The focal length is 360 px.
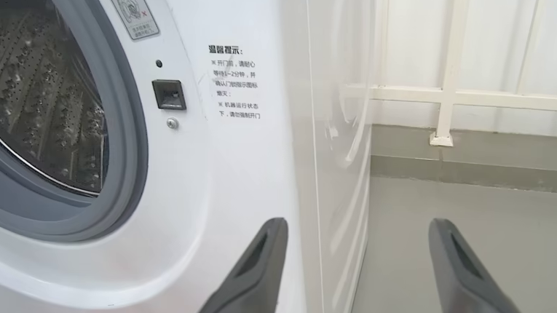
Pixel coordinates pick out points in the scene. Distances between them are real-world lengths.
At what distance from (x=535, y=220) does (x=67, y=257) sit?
981 millimetres

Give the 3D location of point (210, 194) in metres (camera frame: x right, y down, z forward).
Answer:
(-0.054, 0.031, 0.298)

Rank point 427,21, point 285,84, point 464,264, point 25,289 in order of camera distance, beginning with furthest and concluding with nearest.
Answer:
1. point 427,21
2. point 25,289
3. point 285,84
4. point 464,264

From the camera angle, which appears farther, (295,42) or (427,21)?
(427,21)

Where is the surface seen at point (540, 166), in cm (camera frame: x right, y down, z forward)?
(76.0, 2.0, 92.8)

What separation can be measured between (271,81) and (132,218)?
0.218 metres

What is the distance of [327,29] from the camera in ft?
1.029

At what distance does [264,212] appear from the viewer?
0.283 meters

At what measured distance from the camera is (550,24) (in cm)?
96.7

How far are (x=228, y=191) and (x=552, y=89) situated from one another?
1.189 meters

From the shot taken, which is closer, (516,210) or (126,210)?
(126,210)

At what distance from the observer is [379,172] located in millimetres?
1114

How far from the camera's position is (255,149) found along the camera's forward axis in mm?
262

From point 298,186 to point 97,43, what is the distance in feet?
0.576

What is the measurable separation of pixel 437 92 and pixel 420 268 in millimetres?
602

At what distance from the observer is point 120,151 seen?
32.8 cm

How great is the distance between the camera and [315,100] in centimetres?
29.3

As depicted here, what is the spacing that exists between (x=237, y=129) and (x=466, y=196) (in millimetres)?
904

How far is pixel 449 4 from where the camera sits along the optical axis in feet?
3.399

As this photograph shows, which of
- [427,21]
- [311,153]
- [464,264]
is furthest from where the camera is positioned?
[427,21]

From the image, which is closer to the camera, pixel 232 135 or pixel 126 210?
pixel 232 135

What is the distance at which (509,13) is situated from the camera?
1.005 m

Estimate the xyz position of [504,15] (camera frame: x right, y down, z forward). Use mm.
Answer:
(671, -429, 1010)
